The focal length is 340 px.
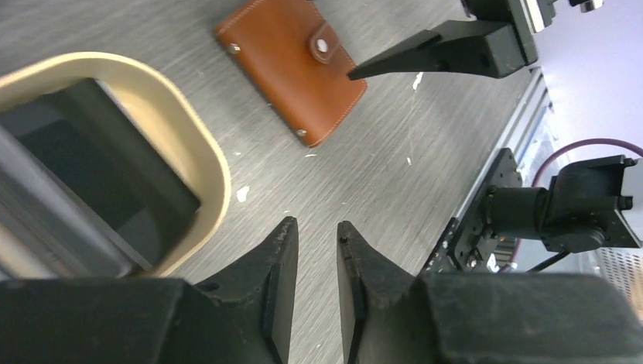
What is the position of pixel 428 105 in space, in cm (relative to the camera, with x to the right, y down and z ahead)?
(11.7, -8.3, 36.6)

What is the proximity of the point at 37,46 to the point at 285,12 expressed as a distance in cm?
14.5

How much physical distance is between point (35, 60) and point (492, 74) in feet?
0.734

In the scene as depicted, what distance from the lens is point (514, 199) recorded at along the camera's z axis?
0.390m

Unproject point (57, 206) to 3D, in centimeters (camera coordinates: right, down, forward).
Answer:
(-11.5, 1.1, 14.4)

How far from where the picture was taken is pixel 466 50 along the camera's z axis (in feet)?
0.543

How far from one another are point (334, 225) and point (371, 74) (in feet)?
0.402

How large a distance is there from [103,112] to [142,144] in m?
0.023

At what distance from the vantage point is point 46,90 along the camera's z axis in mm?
146

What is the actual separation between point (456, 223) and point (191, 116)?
330 mm

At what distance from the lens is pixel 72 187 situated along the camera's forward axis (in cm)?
14.5

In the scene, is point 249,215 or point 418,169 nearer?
point 249,215

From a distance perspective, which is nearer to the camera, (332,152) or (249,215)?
(249,215)

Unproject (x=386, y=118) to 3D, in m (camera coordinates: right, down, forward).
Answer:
(0.063, -0.061, 0.323)

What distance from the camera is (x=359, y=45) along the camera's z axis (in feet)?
0.996

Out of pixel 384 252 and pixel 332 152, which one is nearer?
pixel 332 152

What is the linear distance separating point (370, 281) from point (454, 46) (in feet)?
0.477

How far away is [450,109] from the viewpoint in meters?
0.395

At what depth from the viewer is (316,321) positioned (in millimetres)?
263

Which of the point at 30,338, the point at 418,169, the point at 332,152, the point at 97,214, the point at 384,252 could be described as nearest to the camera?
the point at 30,338

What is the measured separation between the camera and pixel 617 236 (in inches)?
12.18

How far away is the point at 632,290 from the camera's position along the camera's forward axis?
2.255 feet

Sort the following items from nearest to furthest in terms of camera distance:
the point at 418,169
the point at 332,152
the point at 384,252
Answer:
the point at 332,152
the point at 384,252
the point at 418,169
